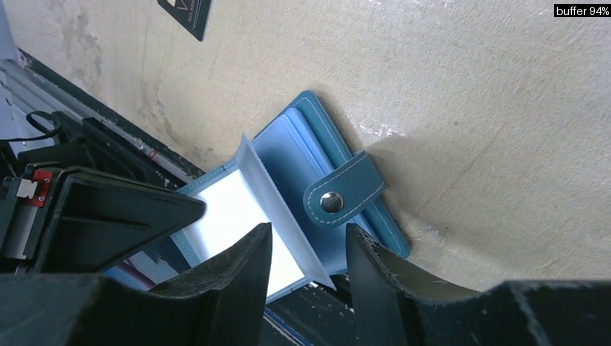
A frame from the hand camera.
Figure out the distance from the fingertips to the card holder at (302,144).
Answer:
5 centimeters in a straight line.
